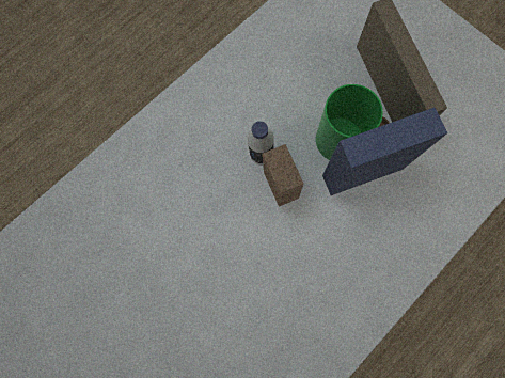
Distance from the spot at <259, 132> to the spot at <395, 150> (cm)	23.6 cm
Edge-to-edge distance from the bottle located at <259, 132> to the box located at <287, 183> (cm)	1.5 cm
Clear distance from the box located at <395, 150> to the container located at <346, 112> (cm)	0.9 cm
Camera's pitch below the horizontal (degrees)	77 degrees
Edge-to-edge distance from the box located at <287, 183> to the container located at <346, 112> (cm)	8.3 cm
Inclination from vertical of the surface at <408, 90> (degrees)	0 degrees
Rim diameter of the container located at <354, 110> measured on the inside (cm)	9.9 cm
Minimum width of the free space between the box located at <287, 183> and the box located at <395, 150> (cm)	6.5 cm
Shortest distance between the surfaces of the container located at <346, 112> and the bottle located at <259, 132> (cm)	9.5 cm
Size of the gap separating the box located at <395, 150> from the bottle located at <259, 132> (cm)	11.3 cm
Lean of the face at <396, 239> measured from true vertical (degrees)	90 degrees
